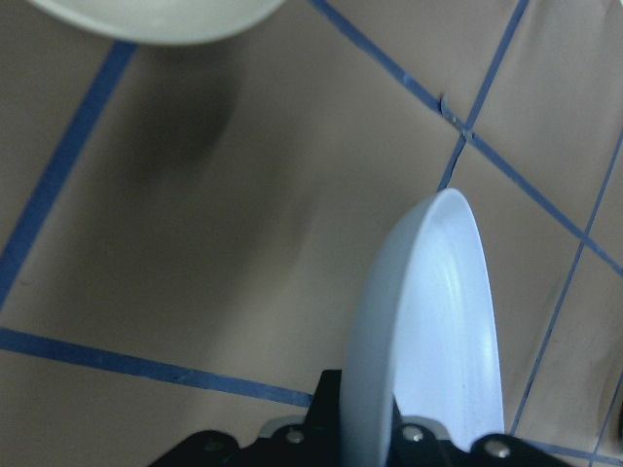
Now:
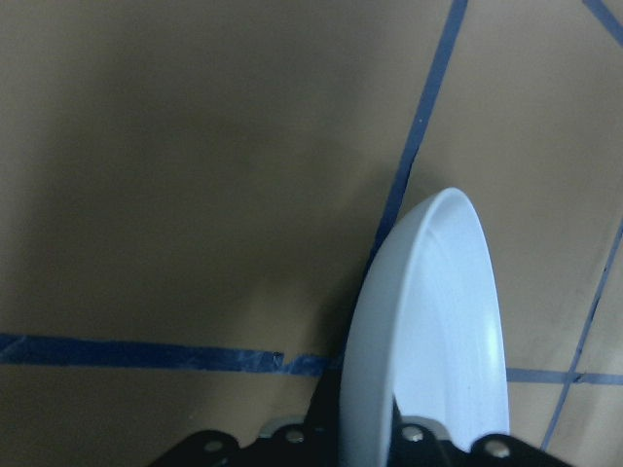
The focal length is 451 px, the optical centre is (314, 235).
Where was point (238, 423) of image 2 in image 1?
hidden
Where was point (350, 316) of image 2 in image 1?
hidden
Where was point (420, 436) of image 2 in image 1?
on the gripper
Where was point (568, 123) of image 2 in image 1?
[510, 258]
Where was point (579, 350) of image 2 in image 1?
[518, 422]
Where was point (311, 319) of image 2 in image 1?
hidden
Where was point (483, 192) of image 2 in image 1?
hidden
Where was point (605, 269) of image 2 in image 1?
[539, 361]
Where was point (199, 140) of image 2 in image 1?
[291, 267]
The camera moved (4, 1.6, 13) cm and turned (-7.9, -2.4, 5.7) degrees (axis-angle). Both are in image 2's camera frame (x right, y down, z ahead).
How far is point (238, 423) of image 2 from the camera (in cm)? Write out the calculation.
Same point in image 1: hidden, so can't triangulate
Depth ≈ 20.3 cm
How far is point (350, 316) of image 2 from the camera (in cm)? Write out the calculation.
Same point in image 1: hidden, so can't triangulate
Depth ≈ 22.4 cm
